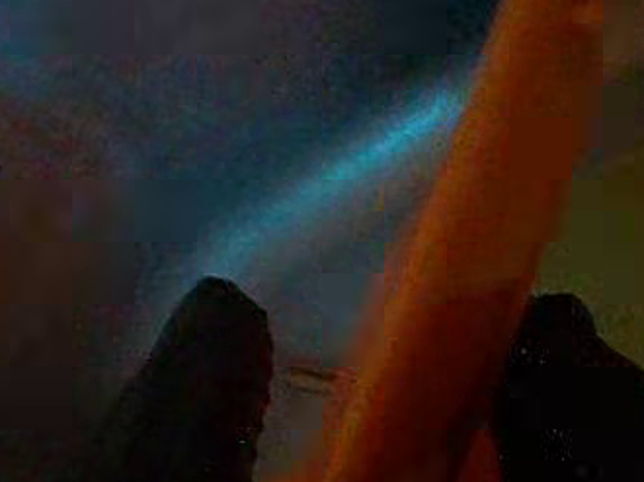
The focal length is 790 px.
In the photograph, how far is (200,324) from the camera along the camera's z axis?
0.086 metres

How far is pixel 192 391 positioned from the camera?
0.245 feet

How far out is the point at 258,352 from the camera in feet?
0.278

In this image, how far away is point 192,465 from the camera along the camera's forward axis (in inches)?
2.65

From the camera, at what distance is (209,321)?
0.284ft

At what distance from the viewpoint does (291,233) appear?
31.6 cm
